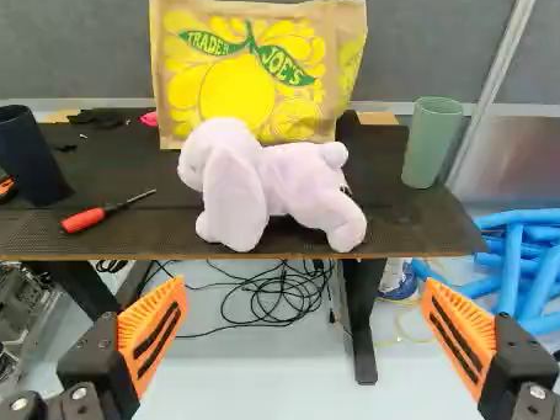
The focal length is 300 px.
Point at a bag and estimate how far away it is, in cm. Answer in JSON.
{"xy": [273, 65], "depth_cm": 65.6}
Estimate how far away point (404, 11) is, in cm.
77.8
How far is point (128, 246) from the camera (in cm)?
47.7
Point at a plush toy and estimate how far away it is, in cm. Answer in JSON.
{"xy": [249, 182], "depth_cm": 39.7}
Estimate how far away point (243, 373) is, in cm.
91.2
